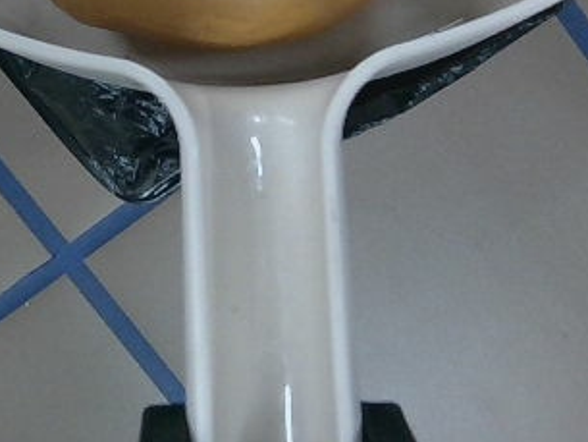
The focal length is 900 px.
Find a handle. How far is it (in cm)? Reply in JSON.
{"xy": [270, 392], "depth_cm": 14.6}
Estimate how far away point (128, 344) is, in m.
0.443
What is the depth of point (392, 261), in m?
0.429
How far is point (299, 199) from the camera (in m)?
0.158
